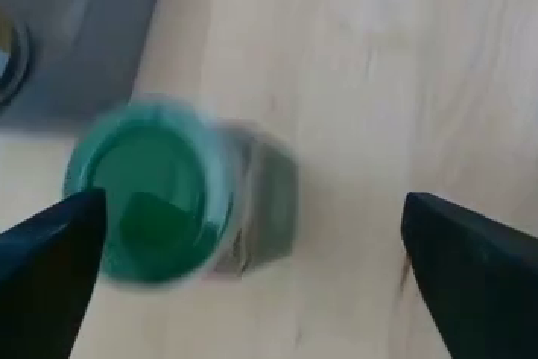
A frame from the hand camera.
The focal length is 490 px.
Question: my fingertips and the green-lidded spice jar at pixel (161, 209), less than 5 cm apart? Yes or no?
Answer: Yes.

